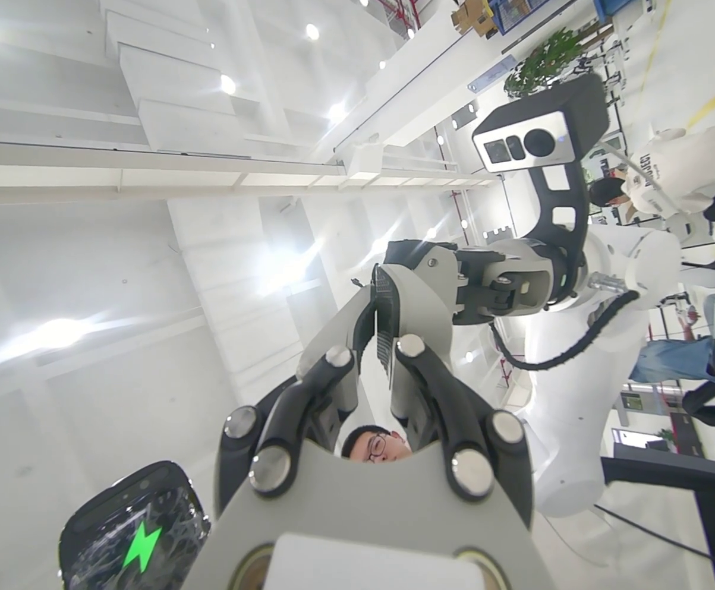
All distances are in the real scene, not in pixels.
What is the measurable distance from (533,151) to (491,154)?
0.094ft

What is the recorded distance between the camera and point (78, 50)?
10.405 feet

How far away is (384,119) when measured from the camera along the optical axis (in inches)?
186.14

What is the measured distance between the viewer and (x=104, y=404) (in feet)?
12.64

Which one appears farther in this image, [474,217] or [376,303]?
[474,217]

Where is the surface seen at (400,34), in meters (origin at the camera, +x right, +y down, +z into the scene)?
(0.991, -5.947, 5.688)

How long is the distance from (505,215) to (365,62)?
4759mm

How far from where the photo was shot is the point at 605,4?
2.92 metres

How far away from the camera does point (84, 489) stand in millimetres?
3035

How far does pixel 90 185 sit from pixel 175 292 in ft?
5.39

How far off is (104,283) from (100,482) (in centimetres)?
238.1

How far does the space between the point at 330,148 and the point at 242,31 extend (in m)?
2.08

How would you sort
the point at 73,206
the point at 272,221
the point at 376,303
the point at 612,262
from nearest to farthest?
1. the point at 376,303
2. the point at 612,262
3. the point at 73,206
4. the point at 272,221

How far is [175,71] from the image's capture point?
3623mm

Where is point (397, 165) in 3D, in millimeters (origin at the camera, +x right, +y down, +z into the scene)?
(948, -2993, 5874)

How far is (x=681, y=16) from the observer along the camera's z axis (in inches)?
84.97

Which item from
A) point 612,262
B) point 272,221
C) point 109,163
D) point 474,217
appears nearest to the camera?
point 612,262

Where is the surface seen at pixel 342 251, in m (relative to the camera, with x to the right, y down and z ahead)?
(-0.287, -0.953, 5.637)

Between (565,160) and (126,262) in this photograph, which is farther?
(126,262)

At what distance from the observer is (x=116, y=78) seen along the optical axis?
11.111 feet

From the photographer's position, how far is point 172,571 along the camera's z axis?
405 millimetres

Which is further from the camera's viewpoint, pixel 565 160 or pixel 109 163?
pixel 109 163

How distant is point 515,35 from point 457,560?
5379mm
